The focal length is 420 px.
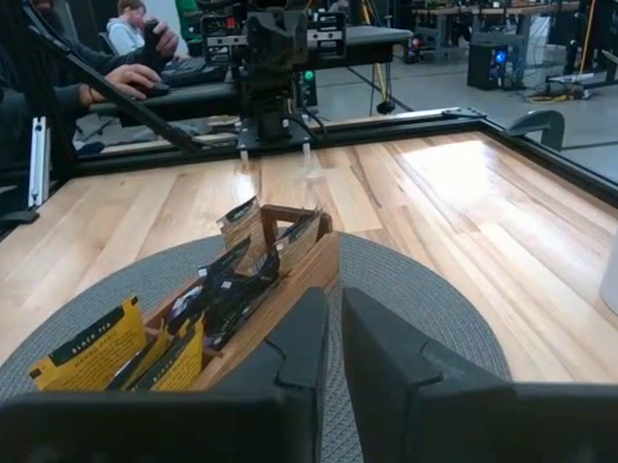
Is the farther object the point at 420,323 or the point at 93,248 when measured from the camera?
the point at 93,248

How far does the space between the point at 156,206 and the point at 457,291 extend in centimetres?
41.1

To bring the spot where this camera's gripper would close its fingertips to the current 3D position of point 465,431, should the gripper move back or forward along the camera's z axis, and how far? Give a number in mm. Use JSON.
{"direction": "back", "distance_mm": 60}

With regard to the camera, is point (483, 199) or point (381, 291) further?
point (483, 199)

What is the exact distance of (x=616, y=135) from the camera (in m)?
3.225

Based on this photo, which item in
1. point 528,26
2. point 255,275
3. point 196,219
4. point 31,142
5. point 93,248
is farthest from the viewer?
point 528,26

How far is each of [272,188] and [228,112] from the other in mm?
501

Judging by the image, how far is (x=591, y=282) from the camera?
351mm

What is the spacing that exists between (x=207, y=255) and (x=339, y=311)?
0.167 m

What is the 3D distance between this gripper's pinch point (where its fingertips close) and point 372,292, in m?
0.256

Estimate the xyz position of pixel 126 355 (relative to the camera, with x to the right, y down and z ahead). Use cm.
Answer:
(-10.6, 7.2, 23.8)

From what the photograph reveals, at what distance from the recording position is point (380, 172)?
24.01 inches

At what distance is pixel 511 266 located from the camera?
1.248 feet

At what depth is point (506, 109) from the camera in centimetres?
406.5

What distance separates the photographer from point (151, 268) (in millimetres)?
423

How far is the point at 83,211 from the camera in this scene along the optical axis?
0.577 metres

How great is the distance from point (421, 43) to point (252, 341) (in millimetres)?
5636

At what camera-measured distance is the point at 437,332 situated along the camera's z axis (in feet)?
1.015

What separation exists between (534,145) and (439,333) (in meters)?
0.433

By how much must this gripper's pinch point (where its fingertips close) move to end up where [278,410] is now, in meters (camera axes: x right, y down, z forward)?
(-0.010, -0.004, -0.075)

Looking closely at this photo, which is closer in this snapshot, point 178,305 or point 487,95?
point 178,305

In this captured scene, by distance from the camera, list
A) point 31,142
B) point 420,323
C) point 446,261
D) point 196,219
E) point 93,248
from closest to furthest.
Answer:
1. point 420,323
2. point 446,261
3. point 93,248
4. point 196,219
5. point 31,142

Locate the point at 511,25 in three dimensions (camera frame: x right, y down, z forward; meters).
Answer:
(2.254, -2.298, 4.690)

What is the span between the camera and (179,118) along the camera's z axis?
1.002 metres

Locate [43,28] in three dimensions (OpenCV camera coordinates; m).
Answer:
(-0.400, -0.305, 0.613)

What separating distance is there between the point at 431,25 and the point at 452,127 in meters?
4.977

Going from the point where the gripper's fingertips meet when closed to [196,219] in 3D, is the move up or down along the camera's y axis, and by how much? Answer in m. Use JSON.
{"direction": "up", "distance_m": 0.035}
